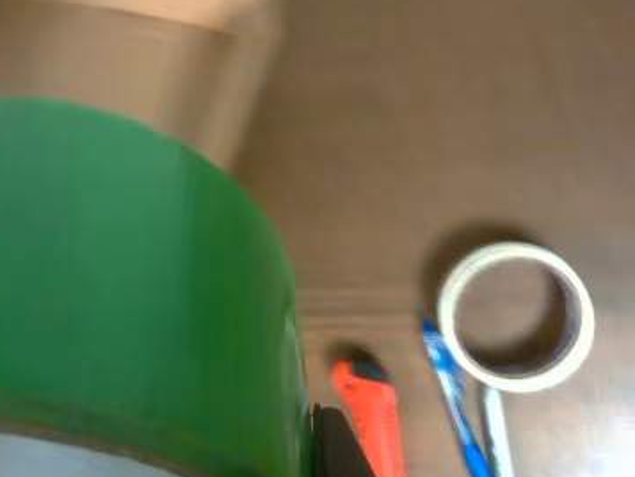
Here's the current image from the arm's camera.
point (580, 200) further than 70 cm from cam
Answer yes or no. No.
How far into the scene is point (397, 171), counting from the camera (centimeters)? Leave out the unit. 37.2
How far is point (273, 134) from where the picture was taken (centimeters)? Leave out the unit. 38.0
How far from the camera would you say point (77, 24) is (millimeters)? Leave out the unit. 388
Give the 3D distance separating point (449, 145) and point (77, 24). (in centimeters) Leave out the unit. 26.6
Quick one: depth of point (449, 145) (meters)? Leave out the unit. 0.367
